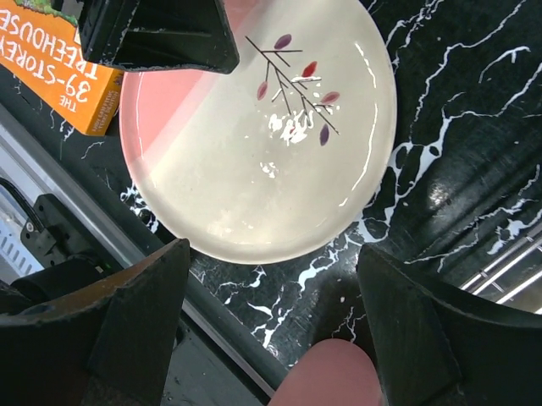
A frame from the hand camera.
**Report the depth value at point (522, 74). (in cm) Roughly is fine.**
About 18cm.

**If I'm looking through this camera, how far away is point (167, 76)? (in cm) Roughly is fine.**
About 25cm.

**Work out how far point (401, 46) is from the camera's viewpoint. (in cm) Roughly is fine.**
About 20cm.

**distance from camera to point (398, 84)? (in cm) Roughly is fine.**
About 21cm.

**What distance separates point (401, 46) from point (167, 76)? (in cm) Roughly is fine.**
About 17cm.

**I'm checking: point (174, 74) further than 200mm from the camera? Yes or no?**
Yes.

